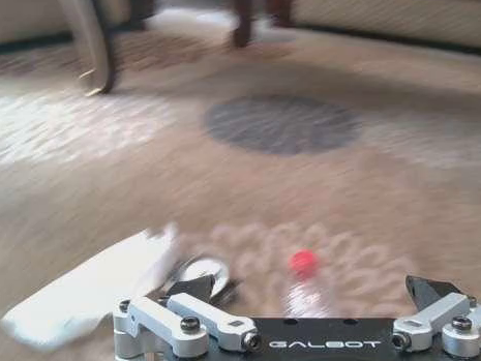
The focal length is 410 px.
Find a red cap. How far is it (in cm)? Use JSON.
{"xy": [302, 265], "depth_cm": 47.5}
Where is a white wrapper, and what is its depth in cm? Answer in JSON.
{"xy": [90, 287], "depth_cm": 46.3}
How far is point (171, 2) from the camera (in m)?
2.46
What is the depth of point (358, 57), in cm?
152.3
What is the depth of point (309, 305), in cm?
46.9
